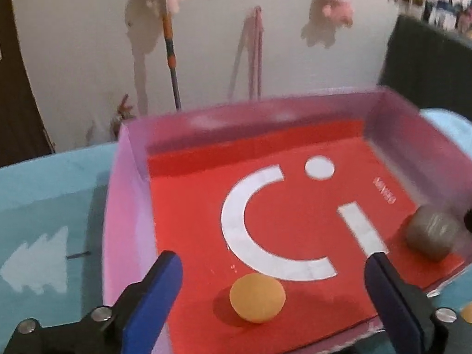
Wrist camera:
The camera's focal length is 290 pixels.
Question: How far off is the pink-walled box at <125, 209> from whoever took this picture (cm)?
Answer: roughly 19.9 cm

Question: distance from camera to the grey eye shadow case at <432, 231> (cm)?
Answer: roughly 22.4 cm

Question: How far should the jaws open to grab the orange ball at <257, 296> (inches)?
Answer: roughly 1.4 in

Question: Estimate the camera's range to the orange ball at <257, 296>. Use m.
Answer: roughly 0.180 m

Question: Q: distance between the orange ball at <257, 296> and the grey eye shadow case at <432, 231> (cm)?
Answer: roughly 16.2 cm

